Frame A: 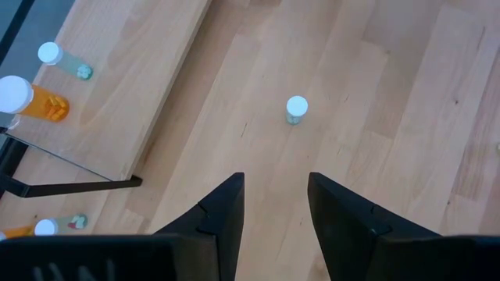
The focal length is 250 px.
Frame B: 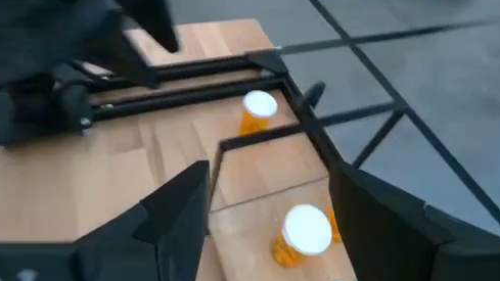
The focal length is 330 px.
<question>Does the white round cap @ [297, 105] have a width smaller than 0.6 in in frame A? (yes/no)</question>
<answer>No.</answer>
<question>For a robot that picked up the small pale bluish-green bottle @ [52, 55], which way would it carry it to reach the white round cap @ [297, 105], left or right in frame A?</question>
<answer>right</answer>
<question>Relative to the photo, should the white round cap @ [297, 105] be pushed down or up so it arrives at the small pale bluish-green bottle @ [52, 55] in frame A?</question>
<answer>up</answer>
